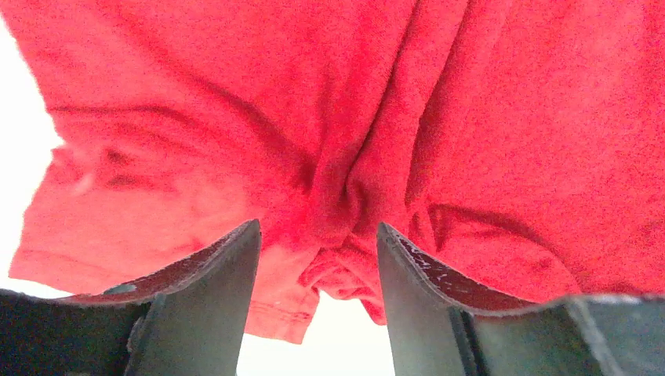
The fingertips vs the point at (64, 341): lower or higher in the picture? Higher.
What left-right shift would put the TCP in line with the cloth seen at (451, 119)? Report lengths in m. Right 0.064 meters.
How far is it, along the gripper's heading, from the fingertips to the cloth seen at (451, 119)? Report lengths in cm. 5.1 centimeters.
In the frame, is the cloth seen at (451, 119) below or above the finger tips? Above.
